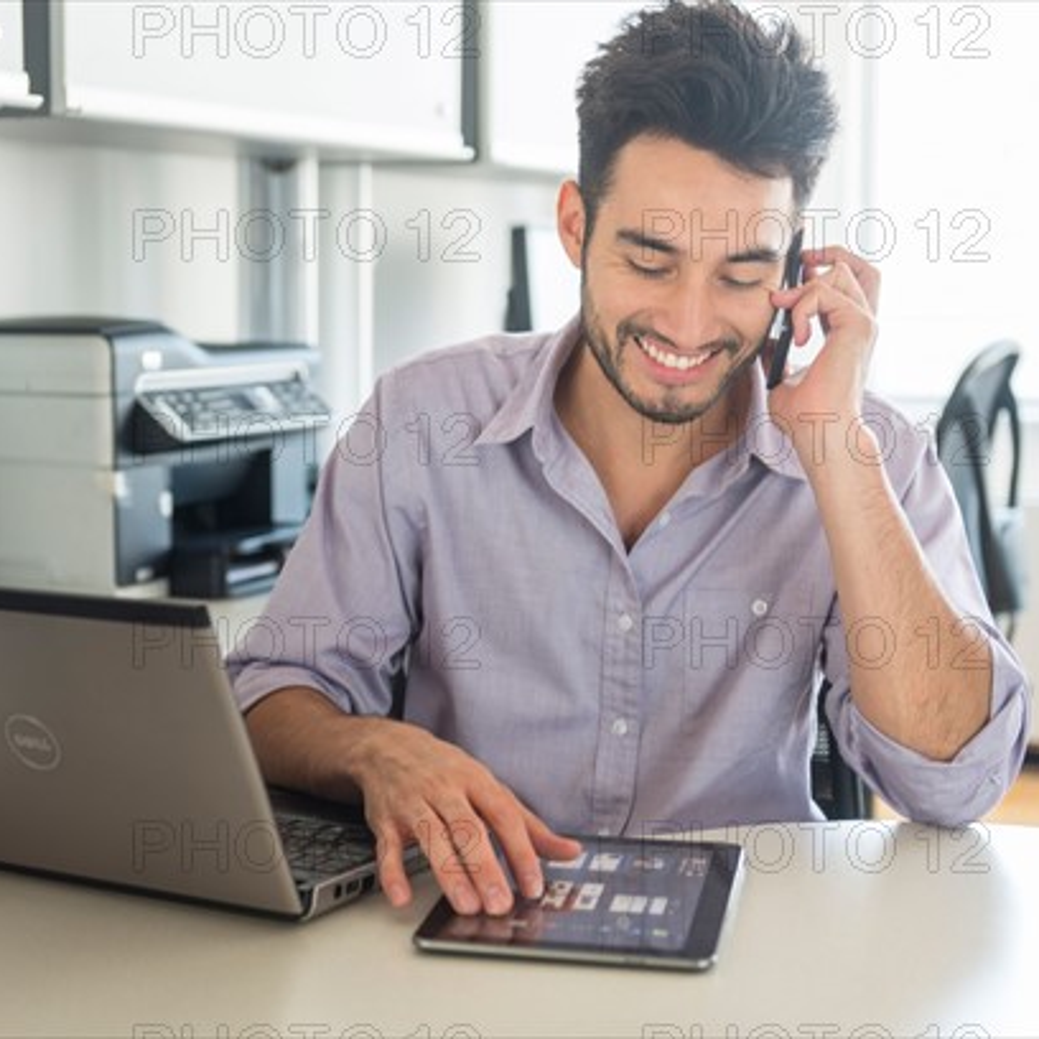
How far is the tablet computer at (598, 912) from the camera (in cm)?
135.3
